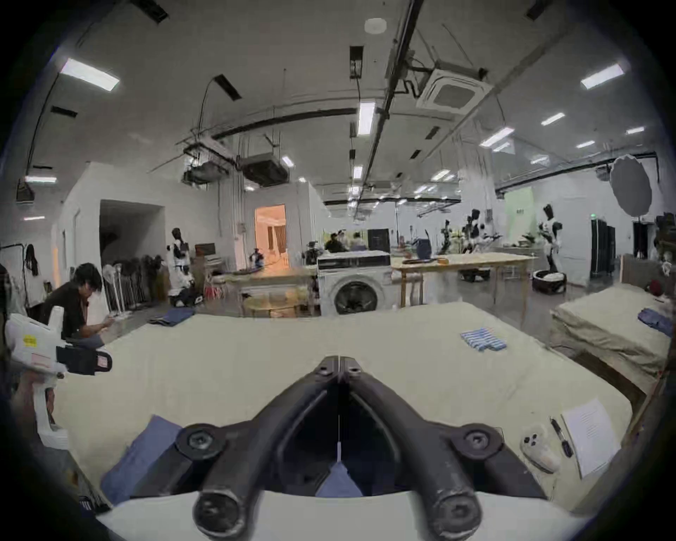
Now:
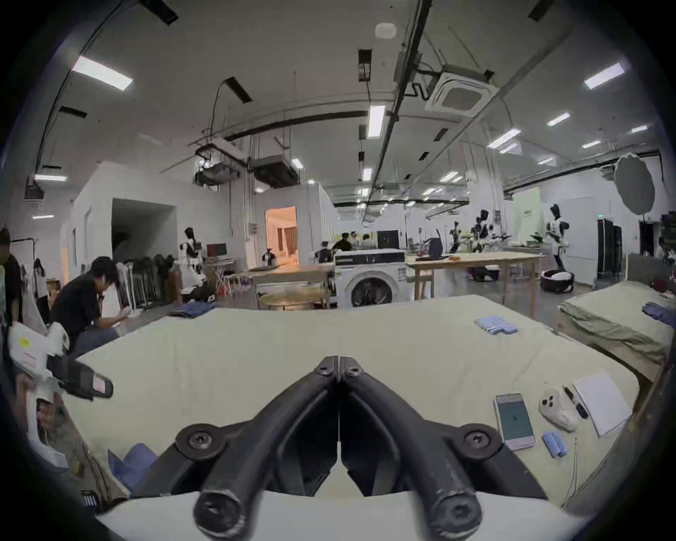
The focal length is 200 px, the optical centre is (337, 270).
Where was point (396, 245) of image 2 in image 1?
[386, 244]
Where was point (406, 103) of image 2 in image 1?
[397, 101]
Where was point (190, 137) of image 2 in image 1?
[178, 136]
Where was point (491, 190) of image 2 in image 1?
[483, 189]
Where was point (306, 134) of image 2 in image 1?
[296, 132]
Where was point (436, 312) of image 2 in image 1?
[423, 322]
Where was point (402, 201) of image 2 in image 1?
[393, 200]
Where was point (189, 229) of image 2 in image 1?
[176, 230]
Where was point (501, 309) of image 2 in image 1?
[490, 319]
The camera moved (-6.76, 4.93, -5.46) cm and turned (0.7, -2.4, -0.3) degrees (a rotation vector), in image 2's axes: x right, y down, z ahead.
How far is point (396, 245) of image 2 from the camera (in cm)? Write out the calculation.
Same point in image 1: (386, 244)
Lens distortion: small
Corrected for the turn = (386, 244) rotated by (-0.7, 2.4, 0.3) degrees = (395, 246)
Shift in x = 395 − 396 = -1 px, too small to triangulate
Depth by eye ≈ 811.8 cm
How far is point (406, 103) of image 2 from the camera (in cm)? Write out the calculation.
Same point in image 1: (397, 101)
Lens distortion: too large to triangulate
Depth by eye ≈ 459.9 cm
